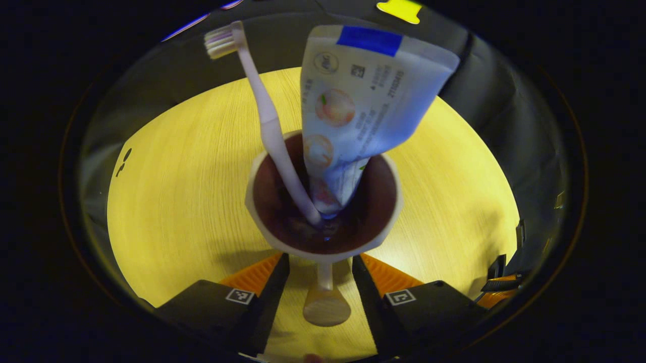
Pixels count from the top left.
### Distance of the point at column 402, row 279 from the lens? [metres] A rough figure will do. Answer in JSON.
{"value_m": 0.08}

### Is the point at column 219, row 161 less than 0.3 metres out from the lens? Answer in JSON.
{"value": true}

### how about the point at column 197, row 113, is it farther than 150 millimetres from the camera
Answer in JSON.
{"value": true}

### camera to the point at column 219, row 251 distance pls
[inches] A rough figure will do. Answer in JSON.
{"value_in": 6}

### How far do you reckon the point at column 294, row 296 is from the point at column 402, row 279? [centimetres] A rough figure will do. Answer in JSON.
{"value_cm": 12}

